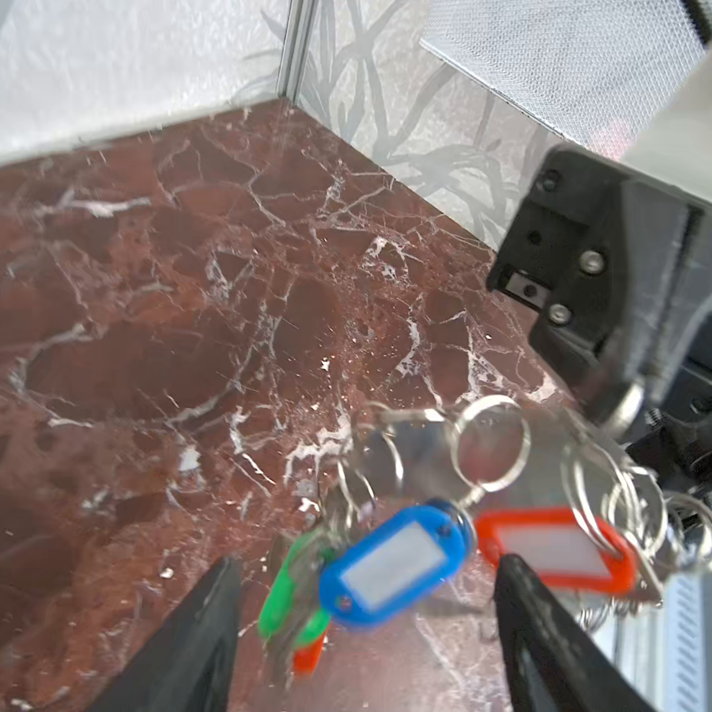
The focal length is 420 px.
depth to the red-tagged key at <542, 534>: 0.11m.
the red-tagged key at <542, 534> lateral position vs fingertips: Right: 0.05m.
